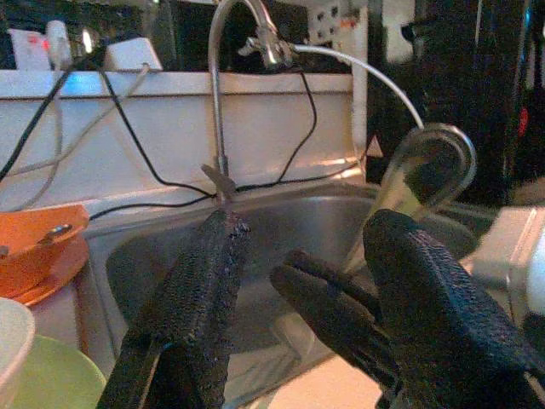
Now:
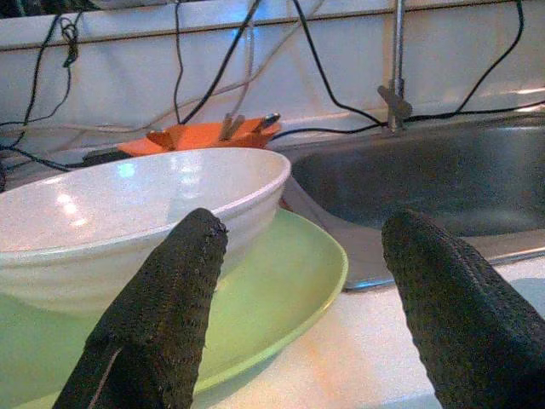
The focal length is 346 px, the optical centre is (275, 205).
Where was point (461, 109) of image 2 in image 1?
[281, 179]
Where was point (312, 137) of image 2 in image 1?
[140, 213]
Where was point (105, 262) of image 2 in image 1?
out of view
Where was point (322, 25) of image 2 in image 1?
[142, 105]
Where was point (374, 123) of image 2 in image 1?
[204, 195]
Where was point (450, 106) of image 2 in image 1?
[272, 176]
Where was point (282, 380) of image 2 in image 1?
out of view
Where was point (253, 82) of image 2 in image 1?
[64, 161]
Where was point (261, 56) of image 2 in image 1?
[74, 133]
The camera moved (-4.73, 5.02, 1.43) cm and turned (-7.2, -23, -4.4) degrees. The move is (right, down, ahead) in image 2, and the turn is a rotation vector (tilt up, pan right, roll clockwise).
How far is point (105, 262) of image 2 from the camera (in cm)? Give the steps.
Match in image 1: out of view, so can't triangulate
Estimated depth ≈ 11.7 cm
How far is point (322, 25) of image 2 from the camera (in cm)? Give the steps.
Match in image 1: (142, 105)
Lens distortion: small
Corrected for the turn = (142, 105) rotated by (7.2, 23, 4.4) degrees = (294, 59)
Parallax in y = 59 − 25 = 34 px
Pixels from centre = 59 − 205 = -146 px
Depth = (focal length × move down − pixels from centre × move ahead) ÷ parallax = (346 × 5.02 − (-146) × 1.43) ÷ 34 = (1736.92 − (-208.78)) ÷ 34 = 1945.7 ÷ 34 = 57.2 cm
